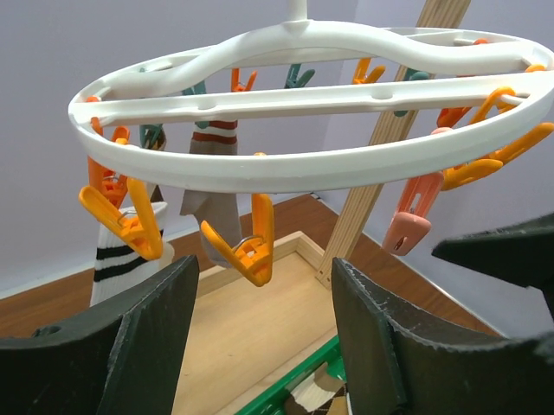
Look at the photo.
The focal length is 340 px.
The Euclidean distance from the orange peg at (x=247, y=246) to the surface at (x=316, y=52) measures 16 centimeters.
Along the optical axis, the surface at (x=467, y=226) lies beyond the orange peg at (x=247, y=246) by 56 centimeters.
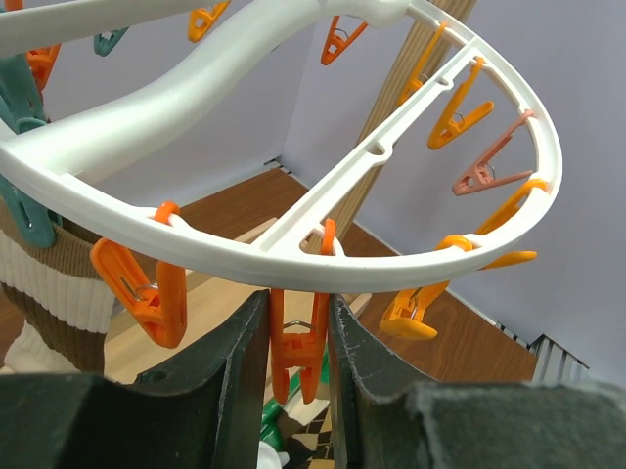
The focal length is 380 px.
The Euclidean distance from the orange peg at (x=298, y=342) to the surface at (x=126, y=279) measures 7 centimeters.
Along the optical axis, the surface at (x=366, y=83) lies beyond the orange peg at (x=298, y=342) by 64 centimeters.
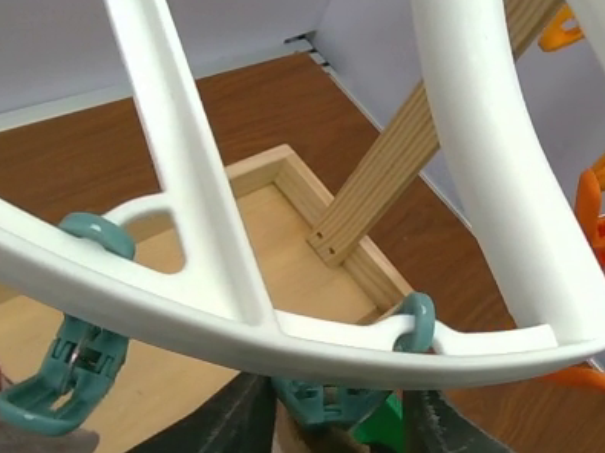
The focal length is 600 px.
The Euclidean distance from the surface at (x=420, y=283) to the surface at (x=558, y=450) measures 25 centimeters.
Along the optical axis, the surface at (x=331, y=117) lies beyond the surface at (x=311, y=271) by 17 centimeters.
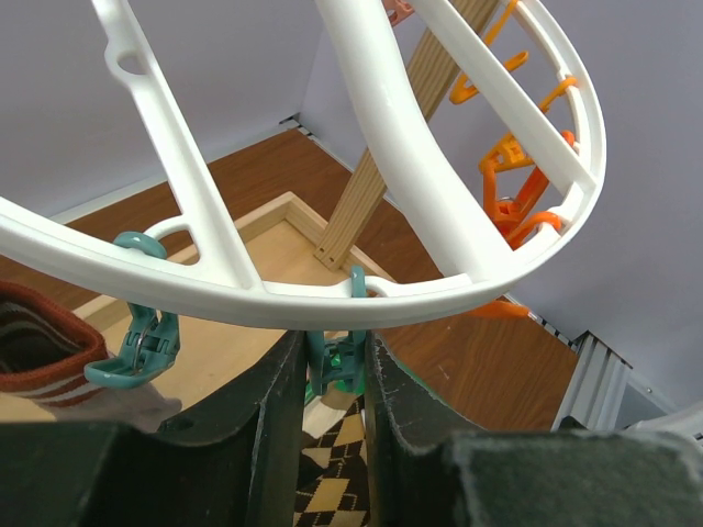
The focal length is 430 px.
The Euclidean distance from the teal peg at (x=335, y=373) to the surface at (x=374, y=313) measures 3 centimeters.
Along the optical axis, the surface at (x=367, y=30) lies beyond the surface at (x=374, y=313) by 4 centimeters.
